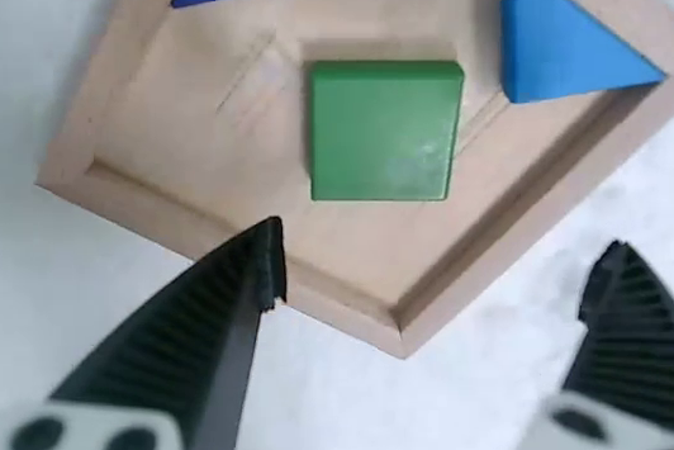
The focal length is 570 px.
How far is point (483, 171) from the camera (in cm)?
15.4
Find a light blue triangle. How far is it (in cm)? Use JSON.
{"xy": [558, 38], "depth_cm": 12.9}
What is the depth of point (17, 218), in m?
0.17
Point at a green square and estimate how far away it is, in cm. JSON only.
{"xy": [385, 128], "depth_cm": 14.3}
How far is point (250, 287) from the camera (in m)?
0.11
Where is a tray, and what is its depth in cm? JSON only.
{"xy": [120, 43], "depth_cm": 13.6}
